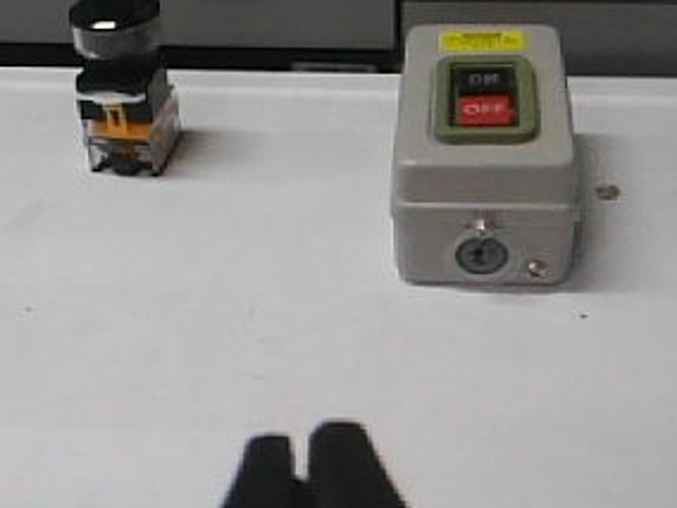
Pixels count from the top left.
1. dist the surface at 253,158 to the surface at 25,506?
About 18.4 cm
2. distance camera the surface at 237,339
About 37.6 cm
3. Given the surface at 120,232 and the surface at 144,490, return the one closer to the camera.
The surface at 144,490
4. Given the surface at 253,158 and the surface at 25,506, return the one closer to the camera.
The surface at 25,506
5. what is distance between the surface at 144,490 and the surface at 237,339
About 6.6 cm
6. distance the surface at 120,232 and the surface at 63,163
About 5.9 cm
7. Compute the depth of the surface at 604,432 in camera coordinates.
About 33.7 cm
